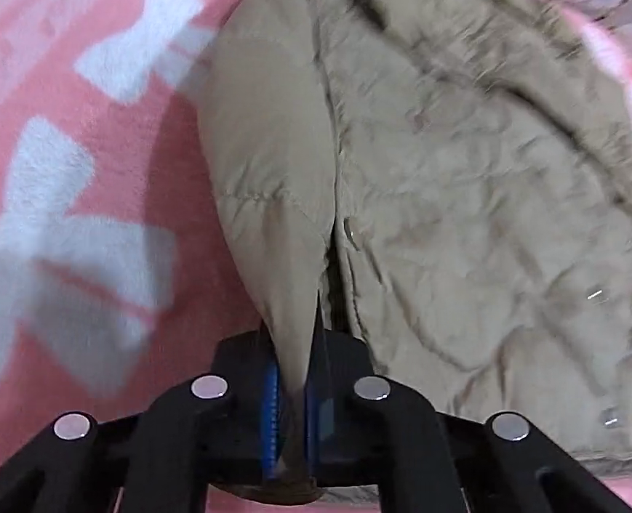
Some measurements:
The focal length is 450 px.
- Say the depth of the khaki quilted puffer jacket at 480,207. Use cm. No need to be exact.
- 25cm.
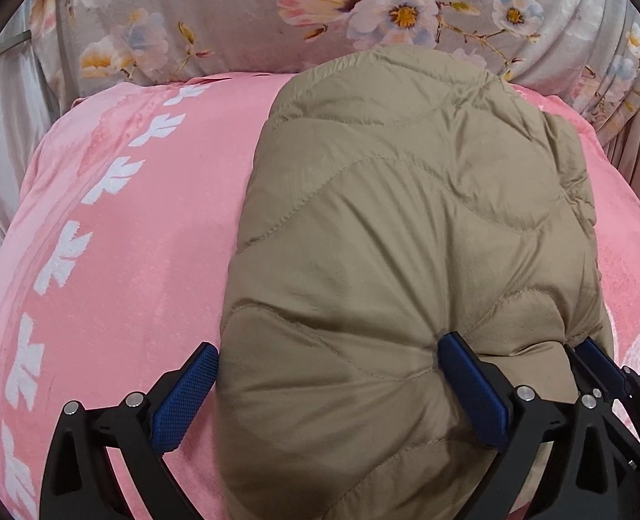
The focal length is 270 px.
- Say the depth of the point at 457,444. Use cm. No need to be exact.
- 7cm.
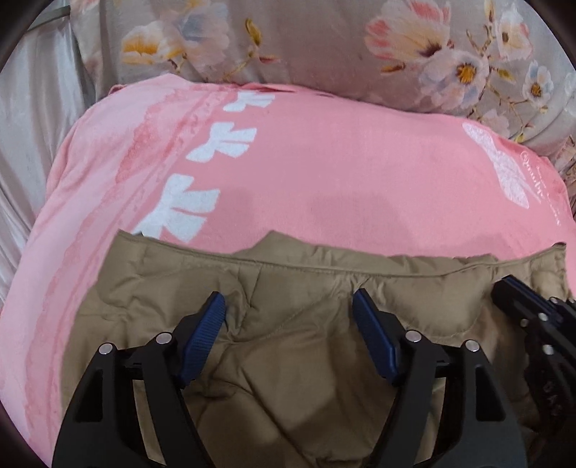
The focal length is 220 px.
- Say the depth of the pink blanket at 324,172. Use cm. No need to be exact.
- 27cm.
